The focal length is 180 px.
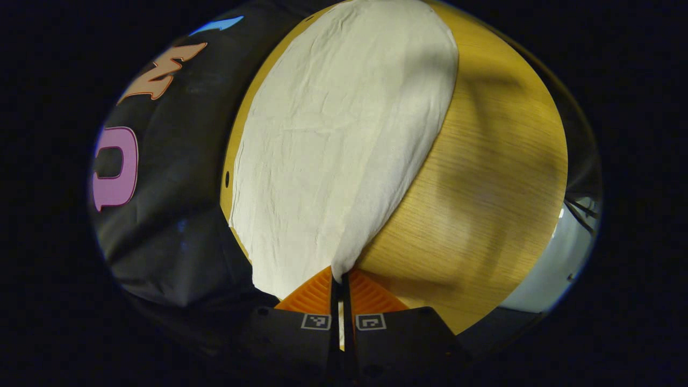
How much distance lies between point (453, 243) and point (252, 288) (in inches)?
28.50

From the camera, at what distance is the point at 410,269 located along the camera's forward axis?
0.100 m

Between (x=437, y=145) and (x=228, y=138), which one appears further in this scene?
(x=228, y=138)

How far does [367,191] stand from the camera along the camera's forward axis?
0.109 metres

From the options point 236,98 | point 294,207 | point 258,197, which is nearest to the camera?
point 294,207

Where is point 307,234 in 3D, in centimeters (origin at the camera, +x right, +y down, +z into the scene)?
(-3.6, 4.3, 16.6)

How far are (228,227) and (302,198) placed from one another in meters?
0.511

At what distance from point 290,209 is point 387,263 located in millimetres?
122

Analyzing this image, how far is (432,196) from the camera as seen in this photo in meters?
0.091

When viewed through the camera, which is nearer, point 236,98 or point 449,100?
point 449,100

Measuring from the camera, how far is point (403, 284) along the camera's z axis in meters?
0.102

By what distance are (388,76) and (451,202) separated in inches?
4.57

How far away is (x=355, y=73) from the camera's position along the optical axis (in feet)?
0.397

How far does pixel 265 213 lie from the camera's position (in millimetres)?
228

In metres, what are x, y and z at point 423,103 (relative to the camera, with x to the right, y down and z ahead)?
(0.047, -0.062, 0.078)

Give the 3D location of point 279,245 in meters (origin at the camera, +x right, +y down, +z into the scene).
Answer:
(-0.082, 0.072, 0.204)

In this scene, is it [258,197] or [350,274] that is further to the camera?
[258,197]

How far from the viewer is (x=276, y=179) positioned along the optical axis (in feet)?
0.669

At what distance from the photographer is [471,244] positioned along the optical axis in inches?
2.95

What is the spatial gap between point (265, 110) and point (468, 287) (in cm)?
35.5

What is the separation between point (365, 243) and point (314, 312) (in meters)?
0.065

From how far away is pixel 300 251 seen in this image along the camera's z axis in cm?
17.6

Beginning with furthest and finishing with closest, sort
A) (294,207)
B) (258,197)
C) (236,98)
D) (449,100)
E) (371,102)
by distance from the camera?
(236,98), (258,197), (294,207), (371,102), (449,100)
